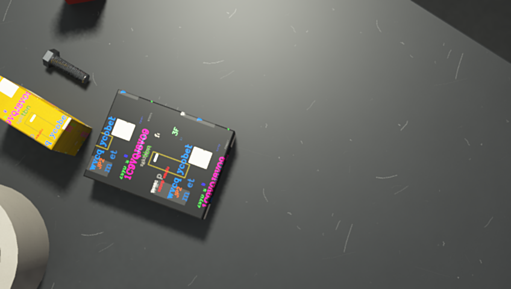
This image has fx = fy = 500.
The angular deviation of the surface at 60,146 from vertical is 0 deg.
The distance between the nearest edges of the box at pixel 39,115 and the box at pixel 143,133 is 1.5 cm.
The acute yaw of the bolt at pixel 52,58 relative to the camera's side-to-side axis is 31 deg.
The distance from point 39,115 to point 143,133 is 6.7 cm.
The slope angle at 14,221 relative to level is 90 deg.
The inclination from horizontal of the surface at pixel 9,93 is 0 deg.
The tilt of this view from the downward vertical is 7 deg.
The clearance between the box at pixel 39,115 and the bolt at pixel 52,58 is 2.1 cm.
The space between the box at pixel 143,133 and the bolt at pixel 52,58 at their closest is 3.0 cm.
